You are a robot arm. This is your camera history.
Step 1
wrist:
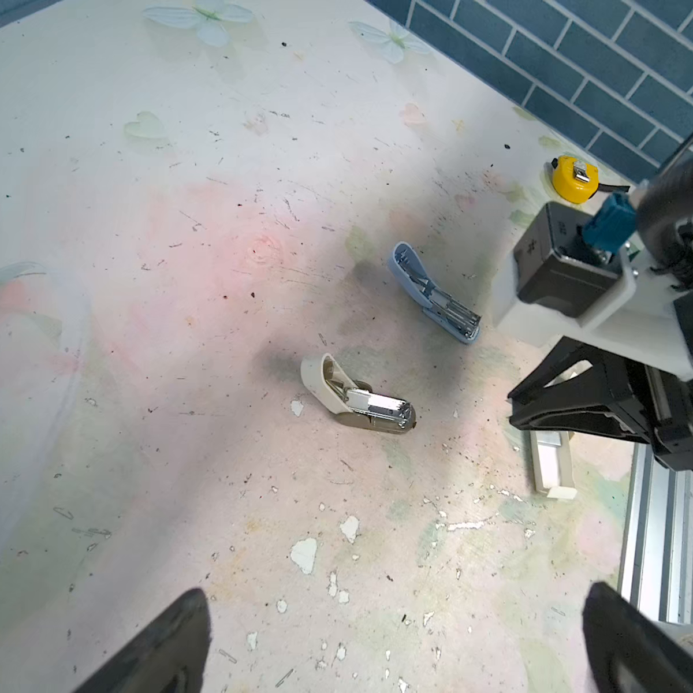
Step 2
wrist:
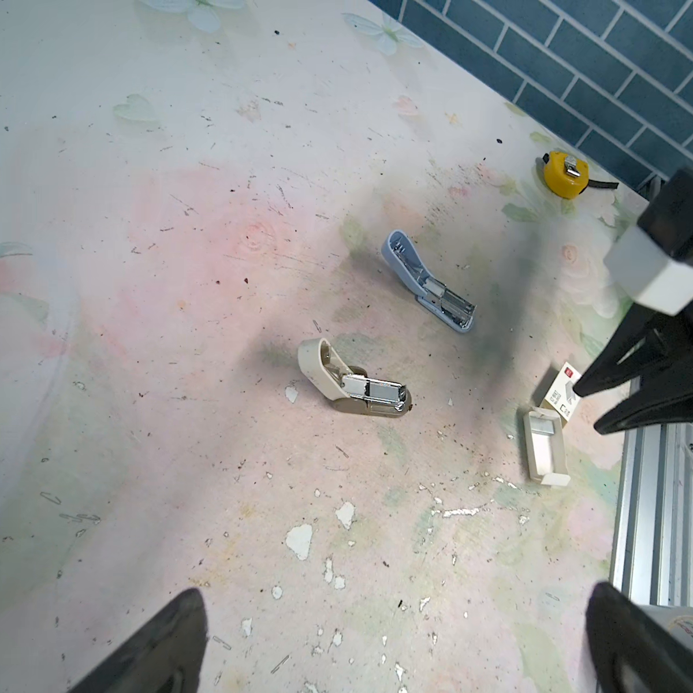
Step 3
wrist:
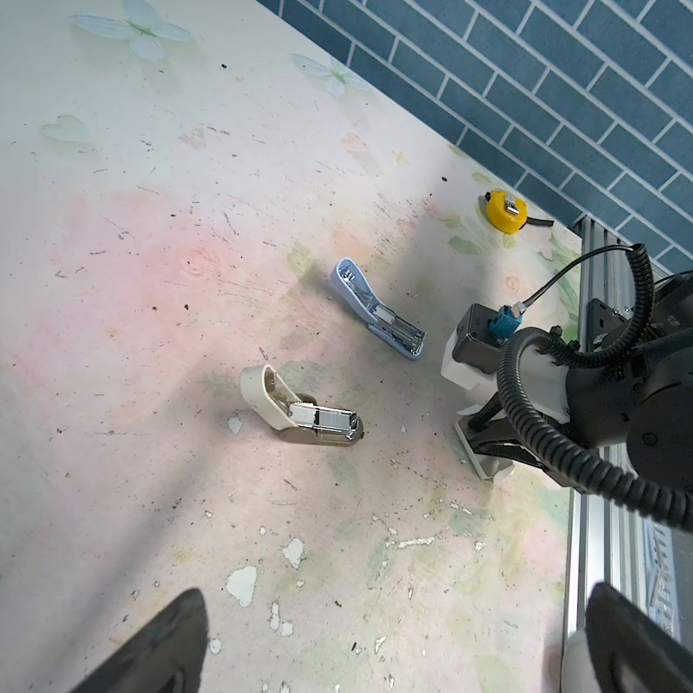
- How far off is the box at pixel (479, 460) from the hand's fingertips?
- 10.5 inches.
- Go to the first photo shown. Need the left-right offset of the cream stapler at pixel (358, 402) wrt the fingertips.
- Left 0.9 inches.
